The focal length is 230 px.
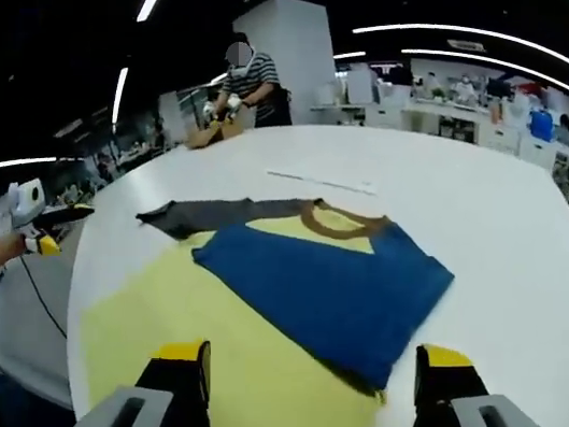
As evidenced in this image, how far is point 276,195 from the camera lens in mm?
440

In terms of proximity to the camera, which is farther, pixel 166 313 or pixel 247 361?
pixel 166 313

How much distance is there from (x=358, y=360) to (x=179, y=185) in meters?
0.694

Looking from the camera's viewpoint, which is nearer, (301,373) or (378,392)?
(378,392)

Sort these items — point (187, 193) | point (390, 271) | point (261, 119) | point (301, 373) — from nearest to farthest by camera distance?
1. point (301, 373)
2. point (390, 271)
3. point (187, 193)
4. point (261, 119)

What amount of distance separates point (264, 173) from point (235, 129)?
0.914 metres

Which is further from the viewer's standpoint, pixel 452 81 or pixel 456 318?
pixel 452 81

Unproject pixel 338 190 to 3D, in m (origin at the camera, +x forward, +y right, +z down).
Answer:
(0.411, 0.098, -0.042)

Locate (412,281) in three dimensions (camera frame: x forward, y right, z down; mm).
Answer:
(193, 126, 65)

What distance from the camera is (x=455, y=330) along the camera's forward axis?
138 millimetres

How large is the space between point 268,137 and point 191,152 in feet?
1.627

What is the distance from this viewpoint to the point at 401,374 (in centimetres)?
12.3

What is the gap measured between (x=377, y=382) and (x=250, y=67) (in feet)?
5.826

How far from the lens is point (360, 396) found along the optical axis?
0.387 feet

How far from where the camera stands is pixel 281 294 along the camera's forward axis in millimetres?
219

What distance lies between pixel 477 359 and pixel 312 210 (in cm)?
29.6

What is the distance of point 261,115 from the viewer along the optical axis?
62.19 inches

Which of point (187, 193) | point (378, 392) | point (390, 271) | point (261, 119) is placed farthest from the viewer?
point (261, 119)

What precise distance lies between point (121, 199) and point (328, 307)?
3.138 feet

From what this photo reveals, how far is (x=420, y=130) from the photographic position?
234.7 cm

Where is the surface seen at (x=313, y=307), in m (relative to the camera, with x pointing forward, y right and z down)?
(0.197, 0.026, 0.086)

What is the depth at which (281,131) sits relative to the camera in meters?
1.144

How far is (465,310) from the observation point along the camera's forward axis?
15.1 cm
